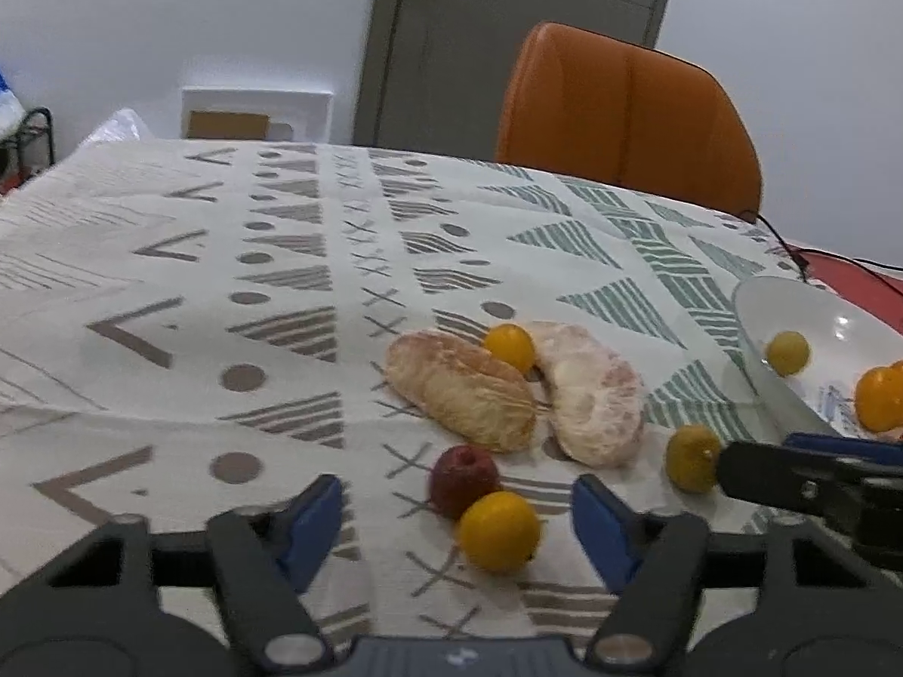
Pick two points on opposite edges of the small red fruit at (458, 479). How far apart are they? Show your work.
True size ≈ 2.6 cm
Edges: (428, 502), (490, 456)
Size in pixels = √((490 − 428)² + (502 − 456)²) = 77 px
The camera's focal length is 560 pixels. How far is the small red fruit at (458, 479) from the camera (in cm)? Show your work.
Distance from the camera = focal length × true size ÷ size in pixels = 560 × 2.6 ÷ 77 = 18.9 cm
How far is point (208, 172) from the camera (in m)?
0.383
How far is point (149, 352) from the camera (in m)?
0.210
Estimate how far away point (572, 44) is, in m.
0.698
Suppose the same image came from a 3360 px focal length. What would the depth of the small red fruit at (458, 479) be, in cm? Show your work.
Distance from the camera = focal length × true size ÷ size in pixels = 3360 × 2.6 ÷ 77 = 113.5 cm
